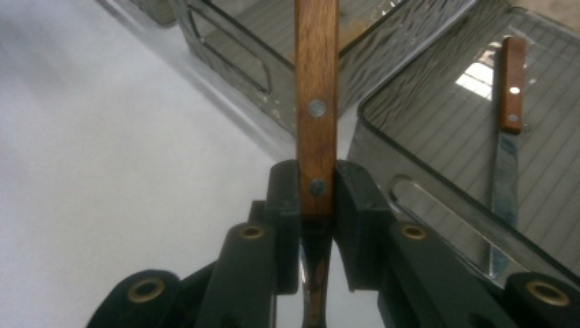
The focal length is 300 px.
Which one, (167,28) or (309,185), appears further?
(167,28)

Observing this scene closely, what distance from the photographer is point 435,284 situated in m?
0.051

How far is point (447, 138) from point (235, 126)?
0.161m

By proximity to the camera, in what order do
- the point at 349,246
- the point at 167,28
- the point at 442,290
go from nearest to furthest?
1. the point at 442,290
2. the point at 349,246
3. the point at 167,28

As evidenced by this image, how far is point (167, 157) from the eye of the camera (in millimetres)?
222

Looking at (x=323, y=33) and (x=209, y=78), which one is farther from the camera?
(x=209, y=78)

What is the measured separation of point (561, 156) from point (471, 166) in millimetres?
67

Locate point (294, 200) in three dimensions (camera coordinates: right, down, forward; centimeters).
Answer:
(0.1, 0.9, 7.5)

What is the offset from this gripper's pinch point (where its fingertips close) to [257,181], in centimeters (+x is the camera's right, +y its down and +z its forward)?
(-3.1, 0.6, 10.0)

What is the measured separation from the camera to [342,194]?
0.081 m

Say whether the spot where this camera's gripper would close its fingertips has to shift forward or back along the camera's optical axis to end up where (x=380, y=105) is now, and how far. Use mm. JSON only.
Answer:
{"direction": "forward", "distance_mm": 55}

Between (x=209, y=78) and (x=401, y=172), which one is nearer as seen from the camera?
(x=401, y=172)

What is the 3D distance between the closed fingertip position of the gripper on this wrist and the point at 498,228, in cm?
8.0

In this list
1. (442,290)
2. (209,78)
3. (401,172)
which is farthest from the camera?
(209,78)

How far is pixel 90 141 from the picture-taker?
0.230 meters

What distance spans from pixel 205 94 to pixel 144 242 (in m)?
0.124

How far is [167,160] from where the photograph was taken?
0.221 metres

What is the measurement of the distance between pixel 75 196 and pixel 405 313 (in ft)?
0.759

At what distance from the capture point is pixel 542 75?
0.816 feet

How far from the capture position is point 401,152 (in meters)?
0.135

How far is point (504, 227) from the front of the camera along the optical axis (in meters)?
0.119

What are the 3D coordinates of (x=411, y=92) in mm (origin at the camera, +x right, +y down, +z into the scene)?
(83, -49, 202)

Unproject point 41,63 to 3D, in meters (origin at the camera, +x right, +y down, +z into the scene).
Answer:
(-0.224, -0.091, 0.267)

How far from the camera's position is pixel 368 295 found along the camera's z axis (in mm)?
177

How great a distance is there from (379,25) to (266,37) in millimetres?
129

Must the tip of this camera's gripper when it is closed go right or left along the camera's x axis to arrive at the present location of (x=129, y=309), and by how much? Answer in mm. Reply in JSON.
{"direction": "left", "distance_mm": 36}
